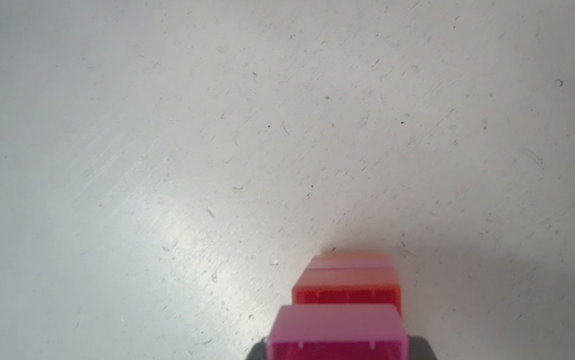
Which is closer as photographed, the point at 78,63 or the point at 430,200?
the point at 430,200

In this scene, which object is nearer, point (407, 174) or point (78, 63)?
point (407, 174)

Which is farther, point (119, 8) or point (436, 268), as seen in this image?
point (119, 8)

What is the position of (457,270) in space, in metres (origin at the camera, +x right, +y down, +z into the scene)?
(0.070, 0.034, 0.153)

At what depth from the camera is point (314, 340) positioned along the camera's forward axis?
3.24 inches

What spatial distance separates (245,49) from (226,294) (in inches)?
3.96

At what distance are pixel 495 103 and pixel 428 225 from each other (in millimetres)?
56

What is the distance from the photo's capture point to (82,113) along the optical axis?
0.580ft

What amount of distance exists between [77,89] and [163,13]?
2.04 inches

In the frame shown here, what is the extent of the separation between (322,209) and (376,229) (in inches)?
0.94

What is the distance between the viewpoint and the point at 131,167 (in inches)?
6.82

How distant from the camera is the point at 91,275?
175 mm

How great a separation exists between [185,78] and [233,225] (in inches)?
2.57

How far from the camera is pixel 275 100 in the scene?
16.4cm

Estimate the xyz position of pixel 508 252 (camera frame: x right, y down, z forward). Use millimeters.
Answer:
(91, 27, 150)

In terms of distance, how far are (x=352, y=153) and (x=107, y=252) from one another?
0.115 meters

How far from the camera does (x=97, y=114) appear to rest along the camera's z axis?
0.176 m

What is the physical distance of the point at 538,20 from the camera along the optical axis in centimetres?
14.8

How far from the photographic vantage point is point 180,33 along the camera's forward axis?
171mm

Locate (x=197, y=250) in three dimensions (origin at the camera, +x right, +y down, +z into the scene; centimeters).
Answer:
(-3.8, 2.8, 16.8)

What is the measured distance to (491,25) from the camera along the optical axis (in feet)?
0.495
